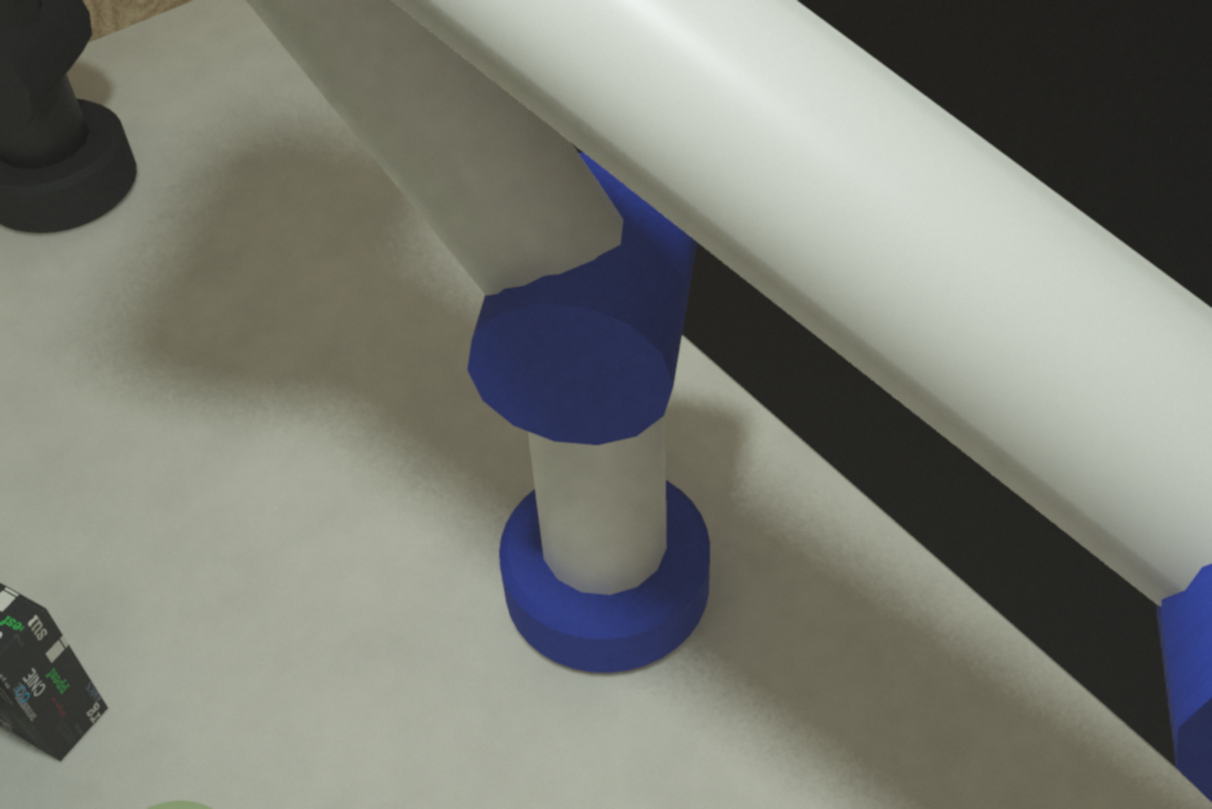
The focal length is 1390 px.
Which is further off, point x=760, y=82 or point x=139, y=466? Point x=139, y=466
Is point x=252, y=722 in front of point x=733, y=291, as seen from the camera? Return a boolean. True
What's the distance from my viewpoint to point x=1049, y=162, in centimetres? 173.5 cm
the depth at point x=971, y=124, in centimetres? 179.0 cm
Can you tell how far point x=209, y=614 is from the camera, in centimetres? 62.4 cm
Using depth, how far is point x=760, y=82 from point x=733, y=291, in centimetres? 133.5 cm
